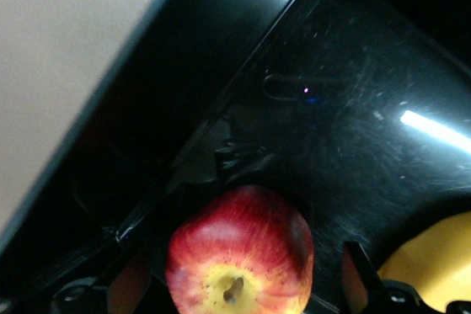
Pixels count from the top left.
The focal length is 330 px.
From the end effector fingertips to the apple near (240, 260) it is 3.1 centimetres.
